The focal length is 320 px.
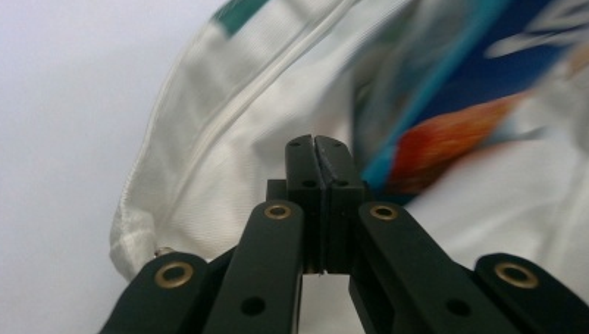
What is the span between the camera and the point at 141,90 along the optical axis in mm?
224

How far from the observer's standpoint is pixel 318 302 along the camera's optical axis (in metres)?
0.169

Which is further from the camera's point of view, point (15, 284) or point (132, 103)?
point (132, 103)

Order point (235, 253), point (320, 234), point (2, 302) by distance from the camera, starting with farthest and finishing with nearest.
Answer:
point (2, 302)
point (320, 234)
point (235, 253)

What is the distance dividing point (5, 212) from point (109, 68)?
11.6 cm

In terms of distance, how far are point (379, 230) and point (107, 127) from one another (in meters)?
0.197

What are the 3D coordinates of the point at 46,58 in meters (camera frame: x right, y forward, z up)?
(-0.177, 0.224, 0.077)

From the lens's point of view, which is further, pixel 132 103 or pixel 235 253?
pixel 132 103

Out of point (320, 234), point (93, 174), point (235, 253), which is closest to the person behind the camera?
point (235, 253)

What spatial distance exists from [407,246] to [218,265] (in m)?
0.041

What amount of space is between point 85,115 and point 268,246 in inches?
7.80

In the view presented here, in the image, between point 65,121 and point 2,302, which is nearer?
point 2,302

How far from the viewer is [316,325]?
0.540 feet

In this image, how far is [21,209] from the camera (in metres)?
0.170

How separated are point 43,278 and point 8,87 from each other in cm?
13.6

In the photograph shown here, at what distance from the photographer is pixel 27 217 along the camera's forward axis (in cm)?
16.9

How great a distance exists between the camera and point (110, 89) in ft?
0.722

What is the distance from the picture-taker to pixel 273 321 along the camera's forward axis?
49mm

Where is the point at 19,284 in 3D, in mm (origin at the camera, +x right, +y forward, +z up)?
(-135, 153, -58)

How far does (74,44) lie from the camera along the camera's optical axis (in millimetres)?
235

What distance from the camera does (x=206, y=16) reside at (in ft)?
0.900

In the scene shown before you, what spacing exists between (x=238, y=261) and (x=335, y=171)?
0.042m

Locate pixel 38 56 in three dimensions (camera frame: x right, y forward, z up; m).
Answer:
(-0.182, 0.224, 0.079)
